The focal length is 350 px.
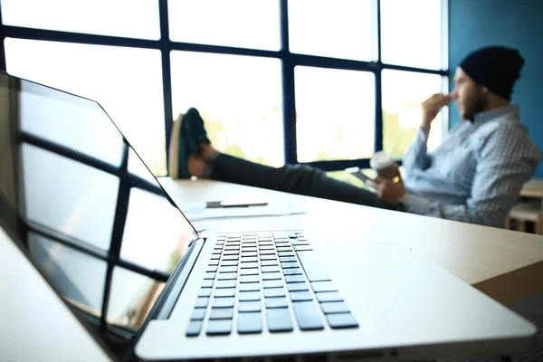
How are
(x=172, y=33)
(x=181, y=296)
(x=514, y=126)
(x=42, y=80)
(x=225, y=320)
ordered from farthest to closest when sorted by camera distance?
(x=172, y=33), (x=42, y=80), (x=514, y=126), (x=181, y=296), (x=225, y=320)

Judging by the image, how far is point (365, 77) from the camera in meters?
2.73

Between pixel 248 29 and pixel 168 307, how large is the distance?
230 centimetres

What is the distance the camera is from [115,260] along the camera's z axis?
0.26m

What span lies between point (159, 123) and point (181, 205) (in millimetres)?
1379

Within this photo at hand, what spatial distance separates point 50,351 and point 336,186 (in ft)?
3.44

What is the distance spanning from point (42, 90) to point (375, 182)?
3.61 feet

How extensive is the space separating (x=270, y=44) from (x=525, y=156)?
5.43 ft

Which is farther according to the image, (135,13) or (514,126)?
(135,13)

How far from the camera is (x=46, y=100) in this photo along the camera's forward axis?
1.11ft

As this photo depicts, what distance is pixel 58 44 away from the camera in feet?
5.80

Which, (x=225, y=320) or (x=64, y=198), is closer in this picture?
(x=225, y=320)

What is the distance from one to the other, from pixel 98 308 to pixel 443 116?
354cm

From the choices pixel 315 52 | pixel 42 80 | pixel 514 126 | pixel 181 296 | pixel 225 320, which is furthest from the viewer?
pixel 315 52

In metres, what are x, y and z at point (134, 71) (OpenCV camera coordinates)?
(-0.75, -0.60, 1.93)

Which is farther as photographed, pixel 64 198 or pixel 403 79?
pixel 403 79

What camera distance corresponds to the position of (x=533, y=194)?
193 cm

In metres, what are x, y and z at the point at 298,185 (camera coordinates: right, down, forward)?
(0.10, 0.02, 1.29)

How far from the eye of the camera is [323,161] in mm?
2561

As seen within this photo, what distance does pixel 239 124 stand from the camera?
7.43ft

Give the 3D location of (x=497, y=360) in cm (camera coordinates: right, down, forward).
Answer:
(39, 31, 62)

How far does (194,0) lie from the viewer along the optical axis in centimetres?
211

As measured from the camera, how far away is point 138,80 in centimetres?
194
